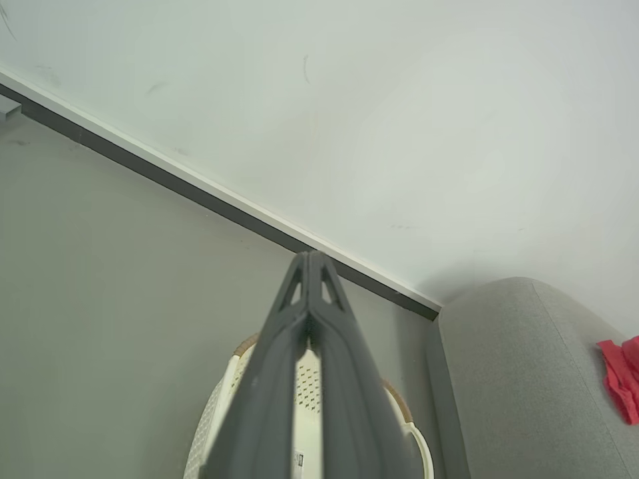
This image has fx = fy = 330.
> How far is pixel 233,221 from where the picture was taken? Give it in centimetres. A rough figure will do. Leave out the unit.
75
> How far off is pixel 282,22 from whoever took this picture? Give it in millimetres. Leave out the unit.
504
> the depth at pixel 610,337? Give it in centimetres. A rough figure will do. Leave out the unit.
61
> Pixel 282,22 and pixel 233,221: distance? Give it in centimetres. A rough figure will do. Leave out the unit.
41
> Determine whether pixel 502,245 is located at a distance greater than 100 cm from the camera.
No
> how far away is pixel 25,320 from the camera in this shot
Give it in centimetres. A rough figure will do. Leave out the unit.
40
